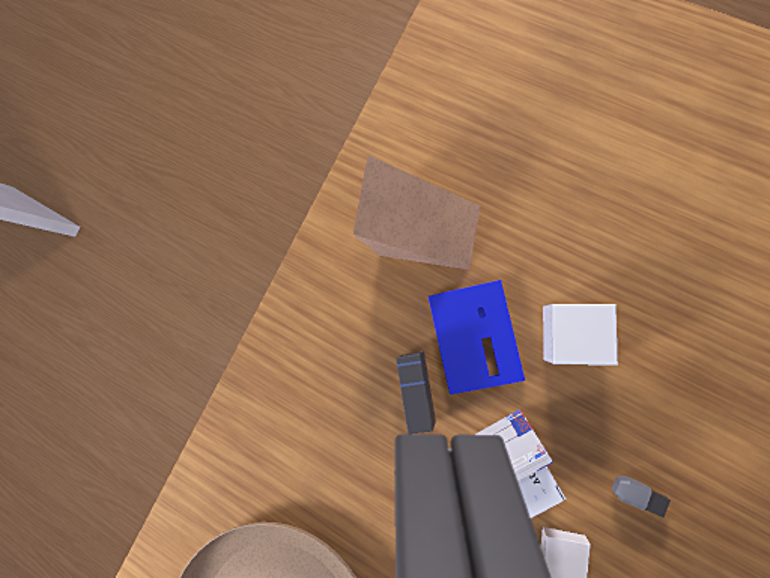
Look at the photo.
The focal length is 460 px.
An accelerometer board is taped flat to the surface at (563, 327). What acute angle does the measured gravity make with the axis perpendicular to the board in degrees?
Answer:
0
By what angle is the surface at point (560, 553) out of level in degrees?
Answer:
0
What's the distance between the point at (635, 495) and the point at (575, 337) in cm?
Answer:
13.4
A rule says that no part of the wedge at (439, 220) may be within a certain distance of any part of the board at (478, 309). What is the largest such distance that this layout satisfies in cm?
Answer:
1.6
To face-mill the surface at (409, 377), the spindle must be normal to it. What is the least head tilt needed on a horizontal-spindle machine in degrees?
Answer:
90
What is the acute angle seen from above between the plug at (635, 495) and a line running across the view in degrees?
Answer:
22
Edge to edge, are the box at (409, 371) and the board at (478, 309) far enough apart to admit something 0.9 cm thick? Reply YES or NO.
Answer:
YES
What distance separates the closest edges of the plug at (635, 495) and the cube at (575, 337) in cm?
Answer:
9.2
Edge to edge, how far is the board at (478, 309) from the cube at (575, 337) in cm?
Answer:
2.0
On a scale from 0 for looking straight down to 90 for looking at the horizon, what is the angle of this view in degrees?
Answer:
11
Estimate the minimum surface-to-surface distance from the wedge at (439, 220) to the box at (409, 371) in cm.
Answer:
7.9
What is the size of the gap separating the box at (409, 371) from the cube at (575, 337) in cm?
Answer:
10.0
